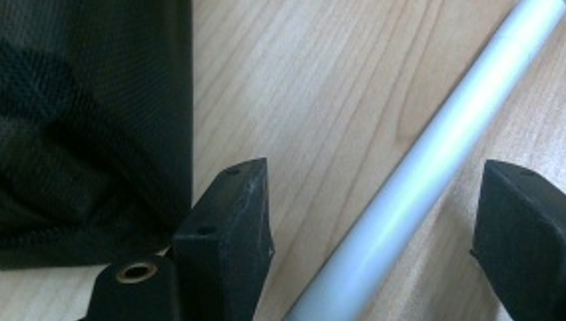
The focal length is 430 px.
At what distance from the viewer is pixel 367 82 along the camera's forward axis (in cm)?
12.5

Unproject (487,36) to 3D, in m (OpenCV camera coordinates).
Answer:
(0.062, -0.037, 0.125)

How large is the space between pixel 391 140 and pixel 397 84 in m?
0.02

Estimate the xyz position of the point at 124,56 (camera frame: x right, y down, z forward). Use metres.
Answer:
(-0.028, -0.019, 0.084)

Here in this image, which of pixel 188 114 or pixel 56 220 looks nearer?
pixel 56 220

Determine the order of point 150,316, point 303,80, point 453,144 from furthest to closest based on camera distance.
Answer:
point 303,80
point 453,144
point 150,316

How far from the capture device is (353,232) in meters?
0.10

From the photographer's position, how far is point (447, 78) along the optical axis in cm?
12.2

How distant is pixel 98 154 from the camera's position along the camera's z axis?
7.7 cm

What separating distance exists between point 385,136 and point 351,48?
0.102ft

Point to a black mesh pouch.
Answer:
(40, 92)

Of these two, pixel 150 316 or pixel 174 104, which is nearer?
pixel 150 316

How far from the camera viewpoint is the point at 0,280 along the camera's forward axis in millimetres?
119

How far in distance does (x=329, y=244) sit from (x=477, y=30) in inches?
3.10

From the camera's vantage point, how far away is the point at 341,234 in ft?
0.36

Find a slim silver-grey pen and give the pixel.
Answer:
(431, 182)

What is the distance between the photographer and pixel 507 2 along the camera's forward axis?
12.9 centimetres

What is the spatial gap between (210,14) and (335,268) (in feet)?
0.30

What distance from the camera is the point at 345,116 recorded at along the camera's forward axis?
0.12 metres
